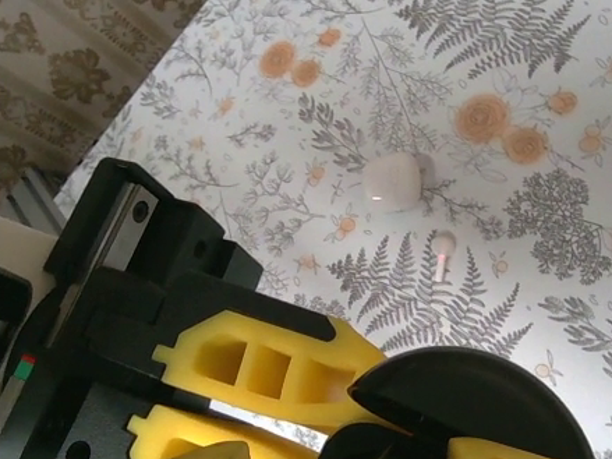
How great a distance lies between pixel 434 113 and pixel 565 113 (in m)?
0.097

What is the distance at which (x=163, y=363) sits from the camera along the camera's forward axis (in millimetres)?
120

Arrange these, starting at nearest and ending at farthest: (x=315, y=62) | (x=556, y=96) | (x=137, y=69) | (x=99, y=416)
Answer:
1. (x=99, y=416)
2. (x=556, y=96)
3. (x=315, y=62)
4. (x=137, y=69)

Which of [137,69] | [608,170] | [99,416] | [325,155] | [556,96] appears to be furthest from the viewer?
[137,69]

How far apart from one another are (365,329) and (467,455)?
1.054 ft

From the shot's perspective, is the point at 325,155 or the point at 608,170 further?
the point at 325,155

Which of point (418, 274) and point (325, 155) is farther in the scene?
point (325, 155)

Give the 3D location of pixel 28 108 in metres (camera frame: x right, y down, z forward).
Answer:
(-0.313, -0.137, 0.641)

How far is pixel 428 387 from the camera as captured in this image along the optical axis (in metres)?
0.091

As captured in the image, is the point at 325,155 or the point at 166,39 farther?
the point at 166,39

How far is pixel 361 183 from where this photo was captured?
0.440 meters

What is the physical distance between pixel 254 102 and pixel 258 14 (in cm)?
10.4

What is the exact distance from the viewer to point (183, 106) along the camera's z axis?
0.577 meters

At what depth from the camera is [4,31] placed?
0.585 m

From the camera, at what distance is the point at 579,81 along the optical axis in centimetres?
37.8

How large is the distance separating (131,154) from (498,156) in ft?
1.254

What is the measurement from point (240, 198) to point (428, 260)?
0.189 metres

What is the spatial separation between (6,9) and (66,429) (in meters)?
0.577

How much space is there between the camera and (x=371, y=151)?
17.54 inches

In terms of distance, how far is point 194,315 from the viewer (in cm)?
12.4

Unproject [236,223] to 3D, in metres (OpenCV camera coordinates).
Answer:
(-0.061, -0.005, 0.491)

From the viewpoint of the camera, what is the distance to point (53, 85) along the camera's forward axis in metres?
0.644

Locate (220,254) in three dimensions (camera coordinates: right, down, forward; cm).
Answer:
(-2.7, 0.8, 17.5)
